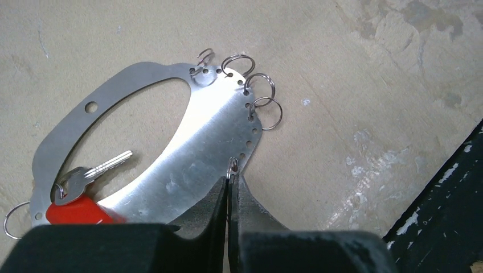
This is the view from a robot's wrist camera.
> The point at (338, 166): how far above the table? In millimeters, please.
0 mm
